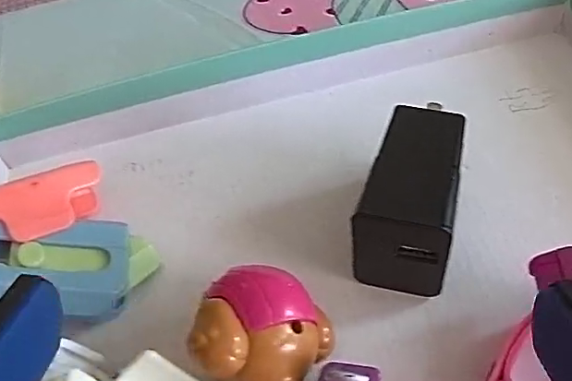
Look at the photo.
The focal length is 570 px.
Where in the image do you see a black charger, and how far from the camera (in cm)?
(411,210), 16.4cm
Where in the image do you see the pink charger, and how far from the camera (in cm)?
Pink charger not found
